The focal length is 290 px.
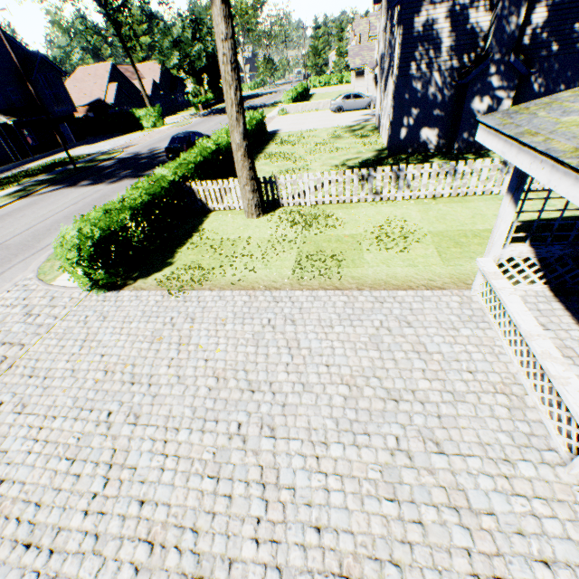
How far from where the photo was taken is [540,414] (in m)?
4.38

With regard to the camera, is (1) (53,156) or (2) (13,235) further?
(1) (53,156)

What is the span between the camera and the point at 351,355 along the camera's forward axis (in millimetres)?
5680

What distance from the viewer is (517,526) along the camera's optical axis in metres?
3.45

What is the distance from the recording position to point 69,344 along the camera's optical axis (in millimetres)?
6945

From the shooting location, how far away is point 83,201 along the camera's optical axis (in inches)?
634

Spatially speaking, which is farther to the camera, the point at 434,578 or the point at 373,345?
the point at 373,345

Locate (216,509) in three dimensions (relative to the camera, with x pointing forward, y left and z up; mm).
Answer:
(3943, 992, -3001)

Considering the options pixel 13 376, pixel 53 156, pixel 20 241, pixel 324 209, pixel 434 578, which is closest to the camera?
pixel 434 578

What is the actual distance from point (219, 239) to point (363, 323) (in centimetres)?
633

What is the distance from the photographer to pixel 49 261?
10.4 meters

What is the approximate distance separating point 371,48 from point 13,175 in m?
39.5

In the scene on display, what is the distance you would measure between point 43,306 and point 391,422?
9.51 m

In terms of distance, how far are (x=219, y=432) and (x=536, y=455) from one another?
15.2ft

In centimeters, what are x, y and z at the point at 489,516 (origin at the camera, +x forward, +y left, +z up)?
(355, -246, -278)

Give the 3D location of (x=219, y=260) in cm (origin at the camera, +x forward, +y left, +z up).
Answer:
(923, 223, 94)

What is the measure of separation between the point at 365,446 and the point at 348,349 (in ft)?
6.11

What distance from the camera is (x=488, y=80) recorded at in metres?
13.0

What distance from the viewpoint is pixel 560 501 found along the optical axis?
3.57 metres

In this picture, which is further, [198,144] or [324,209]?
[198,144]

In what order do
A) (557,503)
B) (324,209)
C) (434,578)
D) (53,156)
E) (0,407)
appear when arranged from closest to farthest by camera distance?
(434,578)
(557,503)
(0,407)
(324,209)
(53,156)

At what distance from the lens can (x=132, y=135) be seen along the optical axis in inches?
1412

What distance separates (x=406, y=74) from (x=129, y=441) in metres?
17.6
